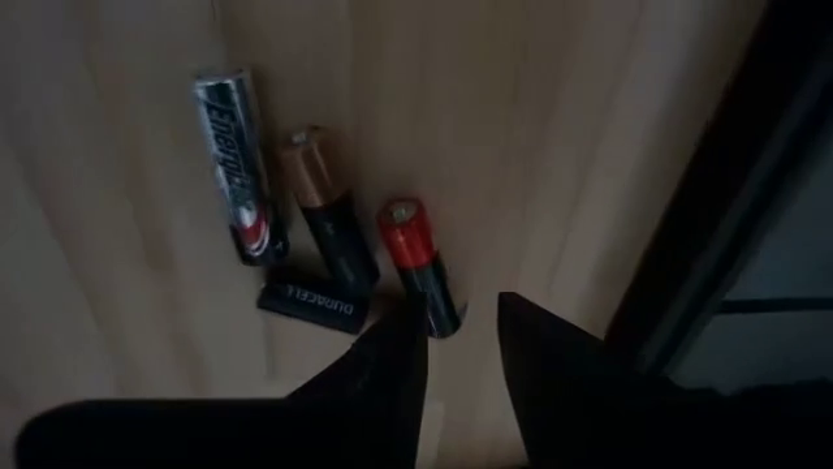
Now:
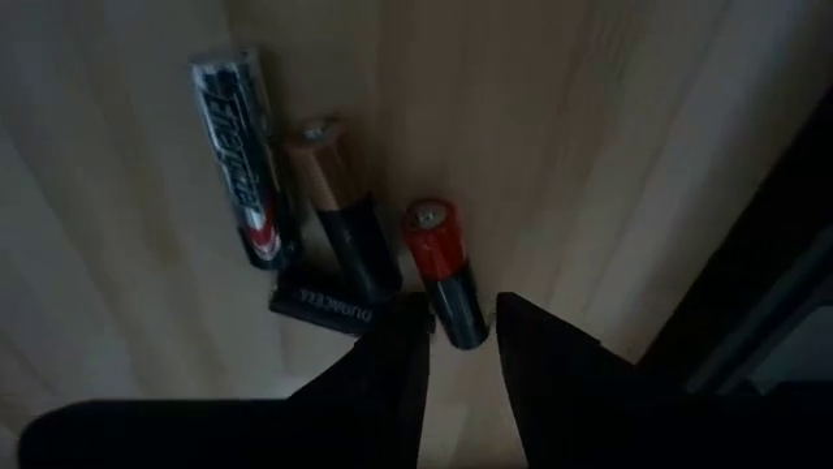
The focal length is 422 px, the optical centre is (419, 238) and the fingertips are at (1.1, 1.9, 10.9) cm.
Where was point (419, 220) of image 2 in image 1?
[393, 215]
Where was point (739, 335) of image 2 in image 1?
[679, 307]
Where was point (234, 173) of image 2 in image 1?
[230, 174]
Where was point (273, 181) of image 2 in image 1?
[264, 185]
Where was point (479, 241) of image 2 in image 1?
[447, 234]
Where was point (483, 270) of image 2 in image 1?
[452, 260]
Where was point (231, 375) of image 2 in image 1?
[215, 378]
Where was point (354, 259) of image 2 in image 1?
[336, 253]
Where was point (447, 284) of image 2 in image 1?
[420, 274]
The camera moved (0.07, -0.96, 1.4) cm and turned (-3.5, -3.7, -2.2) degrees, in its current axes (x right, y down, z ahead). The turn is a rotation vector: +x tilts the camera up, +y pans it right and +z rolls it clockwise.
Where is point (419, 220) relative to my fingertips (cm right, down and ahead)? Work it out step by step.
Same point in image 1: (393, 215)
Lens distortion: small
Corrected for the turn = (393, 215) rotated by (3.5, 3.7, 2.2) degrees = (422, 189)
Shift in y = 189 − 220 = -31 px
Pixels from centre = 189 − 238 = -49 px
Depth = (focal length × move down − pixels from centre × move ahead) / shift = (422 × (-0.96) − (-49) × 1.4) / (-31) = (-405.12 − (-68.6)) / (-31) = -336.52 / (-31) = 10.9 cm
Right of the camera = (x − centre x) × depth / focal length = (419 − 419) × 10.9 / 422 = 0.0 cm
Down from the camera = (y − centre y) × depth / focal length = (220 − 238) × 10.9 / 422 = -0.5 cm
From the fingertips = (right, down, depth) − fingertips = (0.0, -0.5, 10.9) − (1.1, 1.9, 10.9) = (-1.1, -2.4, 0.0) cm
Would closing now pinch that exact spot? no
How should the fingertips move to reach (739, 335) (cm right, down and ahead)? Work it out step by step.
Same point in image 1: (679, 307)
Lens distortion: small
Corrected for the turn = (679, 307) rotated by (3.5, 3.7, 2.2) degrees = (713, 294)
Shift in y = 294 − 335 = -41 px
Pixels from centre = 294 − 238 = 56 px
Depth = (focal length × move down − pixels from centre × move ahead) / shift = (422 × (-0.96) − 56 × 1.4) / (-41) = (-405.12 − 78.4) / (-41) = -483.52 / (-41) = 11.8 cm
Right of the camera ≈ 9.1 cm
Down from the camera ≈ 2.7 cm
From the fingertips = (right, down, depth) − fingertips = (9.1, 2.7, 11.8) − (1.1, 1.9, 10.9) = (8.0, 0.8, 0.9) cm
Would closing now pinch that exact spot? no
